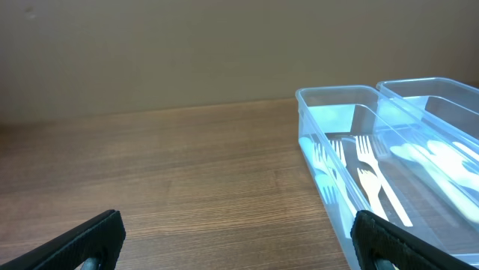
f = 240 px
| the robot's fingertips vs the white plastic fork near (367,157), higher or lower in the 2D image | lower |
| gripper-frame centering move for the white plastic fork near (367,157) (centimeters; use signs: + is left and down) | -20.9, 13.5 |
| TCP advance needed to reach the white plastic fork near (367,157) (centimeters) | 27.1 |
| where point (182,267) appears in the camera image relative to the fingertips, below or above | below |
